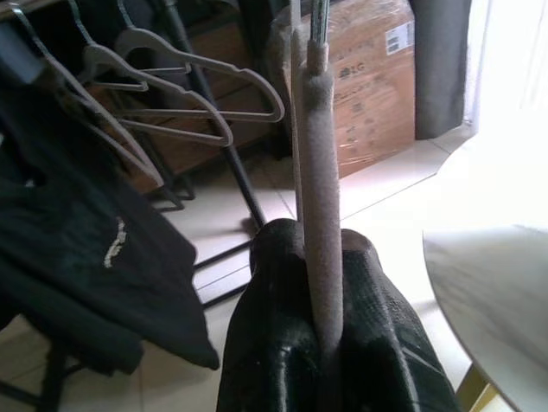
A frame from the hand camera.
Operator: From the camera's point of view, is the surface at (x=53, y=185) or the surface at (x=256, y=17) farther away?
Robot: The surface at (x=256, y=17) lies farther out.
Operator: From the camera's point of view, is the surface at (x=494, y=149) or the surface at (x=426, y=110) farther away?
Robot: The surface at (x=426, y=110) lies farther out.
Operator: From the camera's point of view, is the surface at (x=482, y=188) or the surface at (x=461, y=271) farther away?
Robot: The surface at (x=482, y=188) lies farther out.
